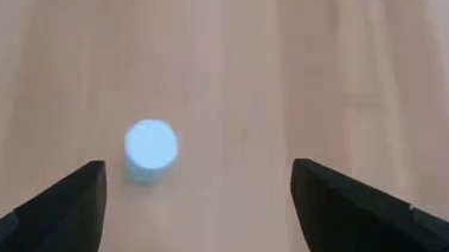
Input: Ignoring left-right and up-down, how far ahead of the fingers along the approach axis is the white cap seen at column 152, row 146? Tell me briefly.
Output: Approx. 8.2 cm.
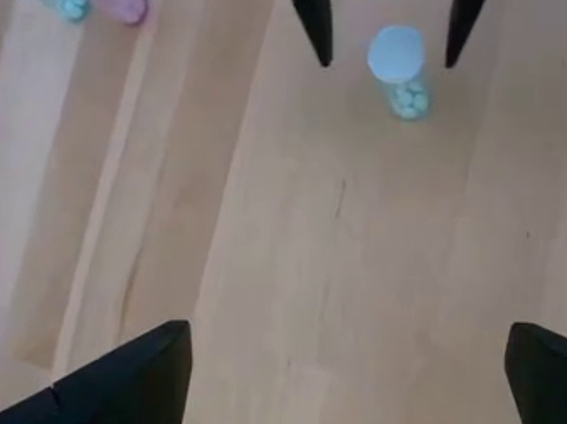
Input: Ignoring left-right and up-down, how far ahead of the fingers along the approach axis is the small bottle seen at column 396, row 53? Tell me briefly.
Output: Approx. 17.5 cm.
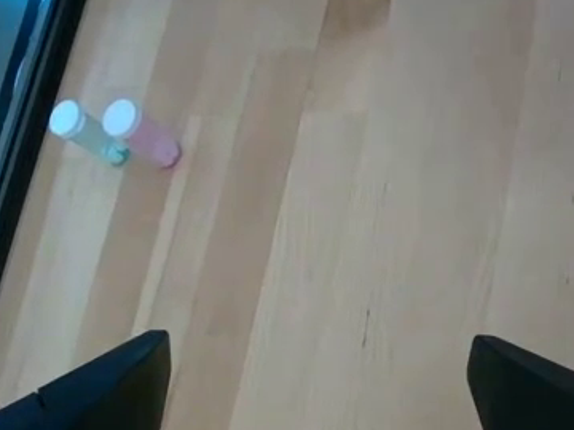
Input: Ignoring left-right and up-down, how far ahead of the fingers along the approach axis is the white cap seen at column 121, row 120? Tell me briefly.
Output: Approx. 26.2 cm.
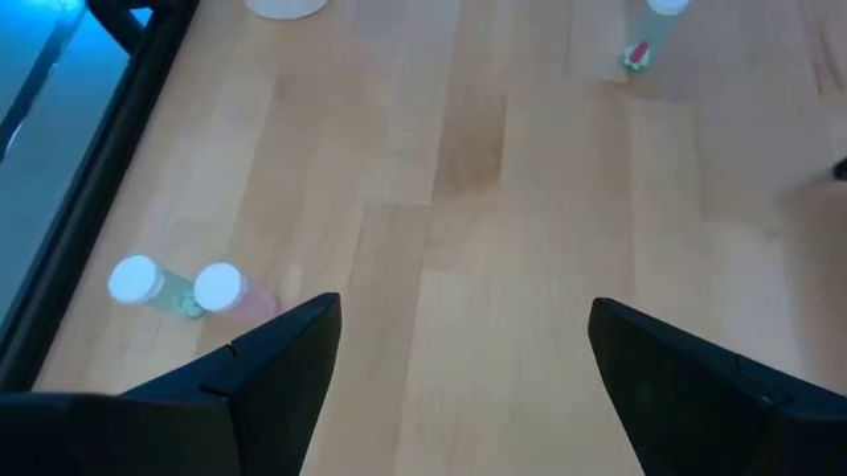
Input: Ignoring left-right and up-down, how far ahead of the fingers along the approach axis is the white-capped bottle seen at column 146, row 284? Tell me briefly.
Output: Approx. 11.5 cm.
